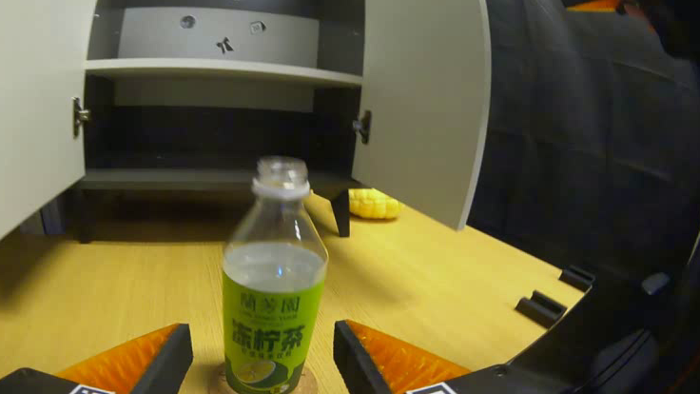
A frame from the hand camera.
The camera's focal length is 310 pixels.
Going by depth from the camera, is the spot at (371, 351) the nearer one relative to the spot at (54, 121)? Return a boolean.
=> True
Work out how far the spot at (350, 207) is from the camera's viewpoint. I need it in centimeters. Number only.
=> 68.5
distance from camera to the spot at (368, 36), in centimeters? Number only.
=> 48.0
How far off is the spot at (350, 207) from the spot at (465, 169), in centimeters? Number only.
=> 37.1
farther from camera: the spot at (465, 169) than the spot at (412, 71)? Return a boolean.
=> False
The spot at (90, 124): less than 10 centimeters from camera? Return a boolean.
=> False
